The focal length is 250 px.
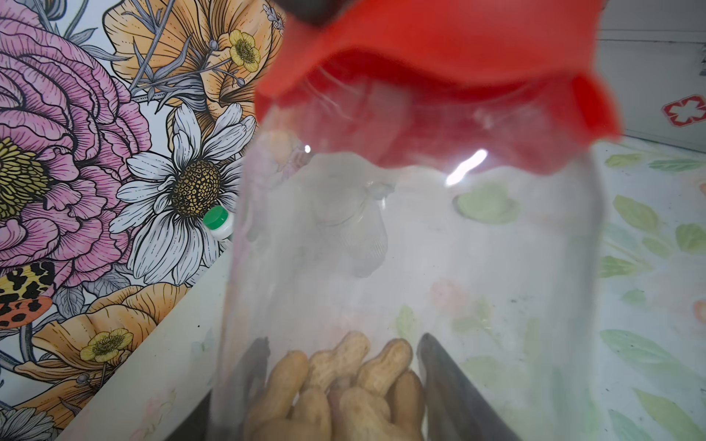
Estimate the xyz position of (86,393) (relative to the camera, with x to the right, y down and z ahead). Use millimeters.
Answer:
(-427, 279, 407)

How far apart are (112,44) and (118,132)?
0.11 m

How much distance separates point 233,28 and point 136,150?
9.96 inches

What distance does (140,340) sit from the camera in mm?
454

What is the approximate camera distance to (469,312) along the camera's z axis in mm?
297

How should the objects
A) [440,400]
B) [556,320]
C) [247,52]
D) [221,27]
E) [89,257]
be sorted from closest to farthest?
[440,400] → [556,320] → [89,257] → [221,27] → [247,52]

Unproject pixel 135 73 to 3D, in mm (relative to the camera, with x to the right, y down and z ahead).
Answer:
(-304, -190, 358)

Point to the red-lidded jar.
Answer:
[381, 248]

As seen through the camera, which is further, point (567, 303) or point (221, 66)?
point (221, 66)

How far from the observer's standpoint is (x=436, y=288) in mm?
328

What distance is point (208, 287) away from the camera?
47.3cm

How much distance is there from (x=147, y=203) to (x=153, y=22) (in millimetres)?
253

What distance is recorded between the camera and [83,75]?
322 mm

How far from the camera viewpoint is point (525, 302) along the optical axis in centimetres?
28.4

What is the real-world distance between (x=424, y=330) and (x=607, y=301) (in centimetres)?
18.9

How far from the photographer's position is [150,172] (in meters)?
0.40

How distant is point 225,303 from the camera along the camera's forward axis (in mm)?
431

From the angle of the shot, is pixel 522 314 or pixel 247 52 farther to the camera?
pixel 247 52
